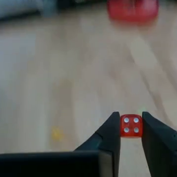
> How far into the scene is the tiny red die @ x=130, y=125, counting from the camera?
Approx. 9.4 cm
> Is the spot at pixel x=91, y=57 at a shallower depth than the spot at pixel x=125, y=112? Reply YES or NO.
NO
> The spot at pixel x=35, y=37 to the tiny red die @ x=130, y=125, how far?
Approx. 42.8 cm
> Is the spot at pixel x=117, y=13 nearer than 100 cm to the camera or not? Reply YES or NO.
YES
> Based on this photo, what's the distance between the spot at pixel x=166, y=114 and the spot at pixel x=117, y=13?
Approx. 30.4 cm
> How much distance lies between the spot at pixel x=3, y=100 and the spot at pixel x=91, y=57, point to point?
Approx. 19.3 cm
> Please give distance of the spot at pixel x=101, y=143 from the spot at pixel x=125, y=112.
Approx. 20.4 cm
